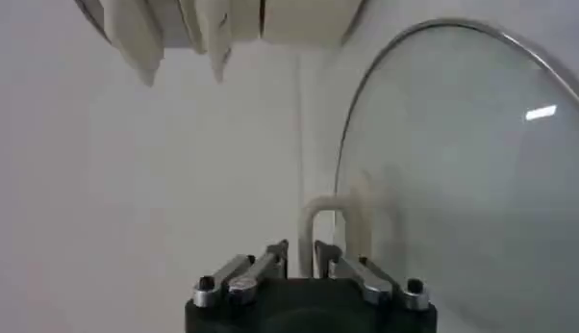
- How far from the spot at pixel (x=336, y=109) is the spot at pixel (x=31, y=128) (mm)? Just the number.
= 491
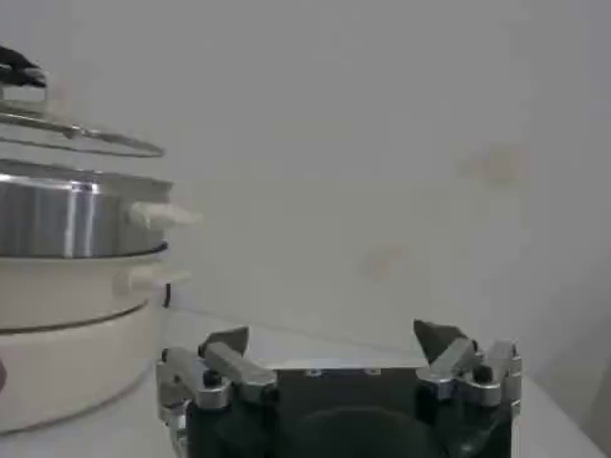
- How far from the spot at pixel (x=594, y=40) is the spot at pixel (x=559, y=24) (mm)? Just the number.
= 54
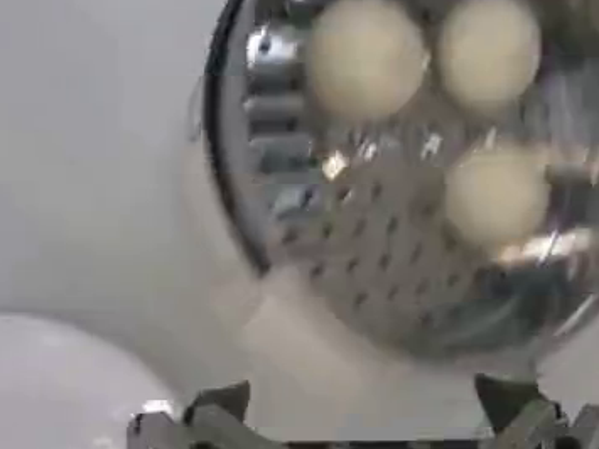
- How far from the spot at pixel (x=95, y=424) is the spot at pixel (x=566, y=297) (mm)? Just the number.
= 350
